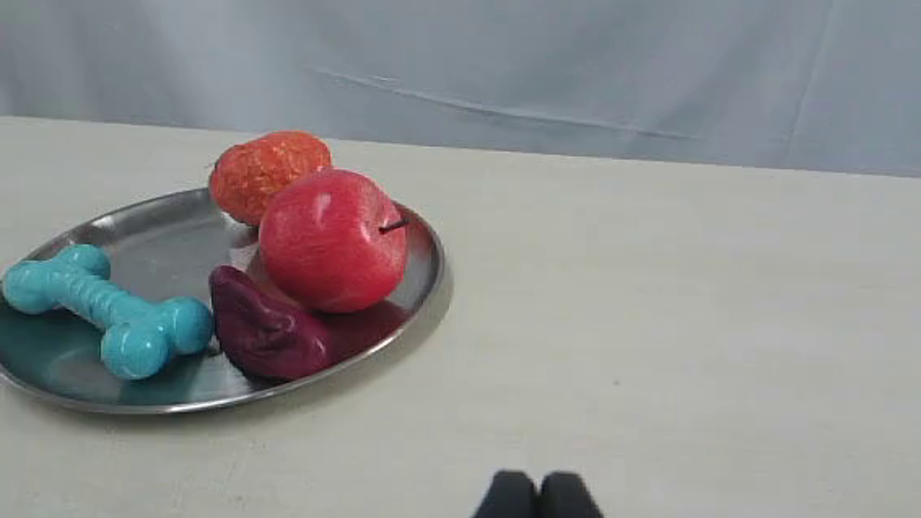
3D distance between the red apple located at 334,254 and the plate located at 165,243 (centimeters) ... 18.5
grip width for the red apple located at 334,254 (centimeters) ... 8.0
